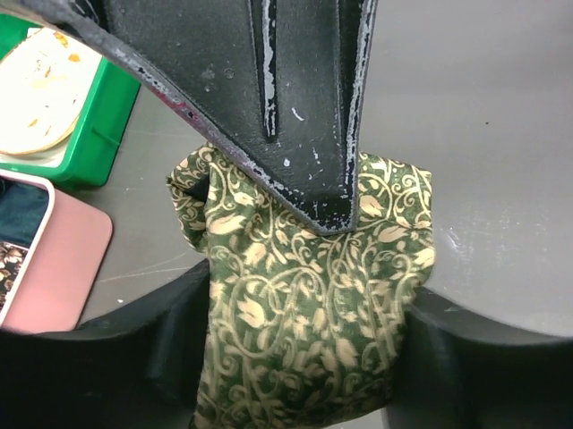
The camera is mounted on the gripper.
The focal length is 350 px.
### Can you tell me which is farther away, the spot at pixel (99, 164) or the spot at pixel (421, 239)?
the spot at pixel (99, 164)

### How far off is the spot at pixel (22, 308) from whoever took this picture, in centimetres?
about 29.2 centimetres

### i need the depth for the spot at pixel (184, 50)
Report lengths in centimetres.
about 7.3 centimetres

### Measure the spot at pixel (30, 393) to the spot at pixel (94, 101), straight line. Report lengths in centimetres.
about 38.8 centimetres

### Distance from the spot at pixel (323, 223) to the spot at pixel (99, 164), in centimetres?
about 37.4 centimetres

### Is the spot at pixel (94, 101) less than 20 centimetres away from where the picture was taken? Return a boolean.
false

### I'd like the distance from the camera to the spot at pixel (323, 223). Report lengths in centimetres.
about 8.8 centimetres

